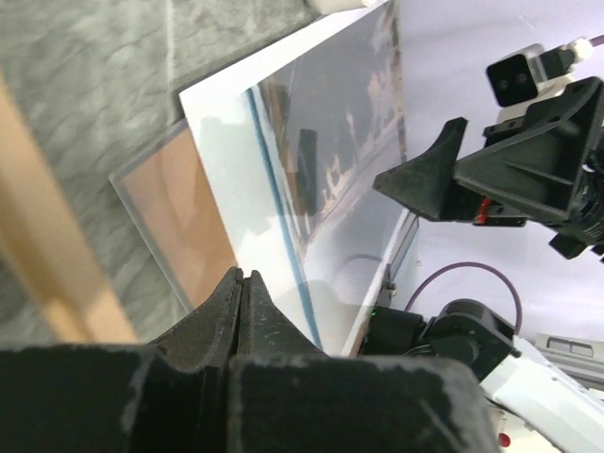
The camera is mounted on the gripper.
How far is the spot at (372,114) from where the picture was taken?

I'd say 45.7 cm.

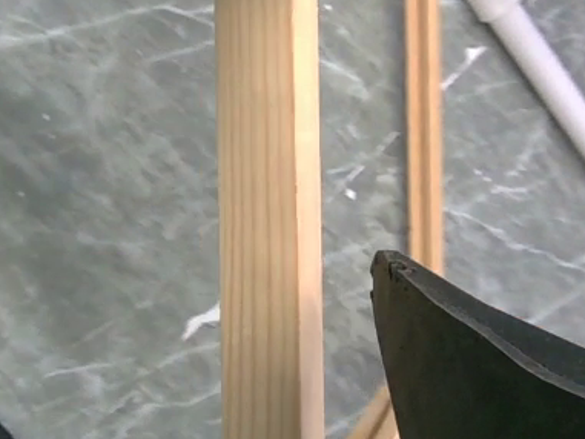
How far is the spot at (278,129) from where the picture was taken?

I'd say 15.6 cm.

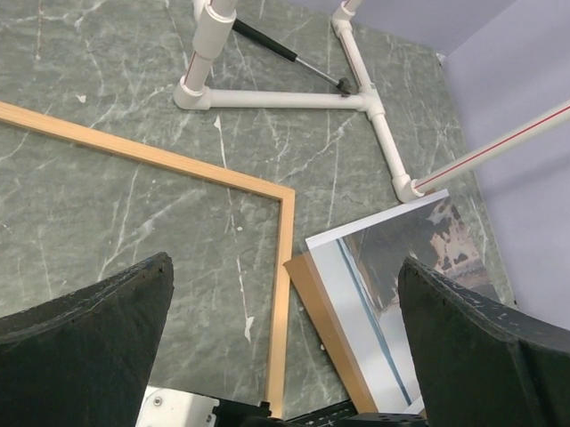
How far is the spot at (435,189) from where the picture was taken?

I'd say 77.0 cm.

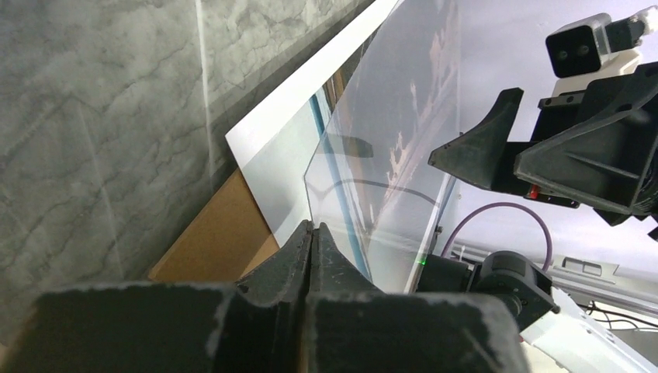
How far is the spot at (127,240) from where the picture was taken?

I'd say 10.8 cm.

